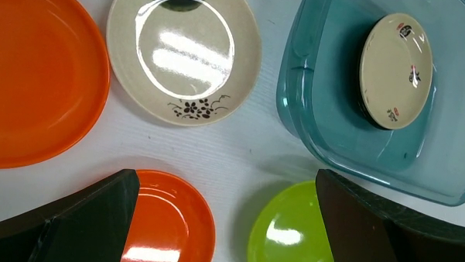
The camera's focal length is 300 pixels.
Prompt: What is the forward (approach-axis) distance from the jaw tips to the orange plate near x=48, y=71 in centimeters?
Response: 11.4

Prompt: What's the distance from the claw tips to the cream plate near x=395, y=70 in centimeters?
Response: 36.8

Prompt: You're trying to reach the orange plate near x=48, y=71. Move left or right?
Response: left

